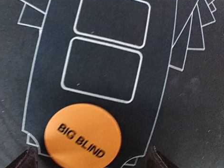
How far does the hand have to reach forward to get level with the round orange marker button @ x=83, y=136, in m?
0.009 m.

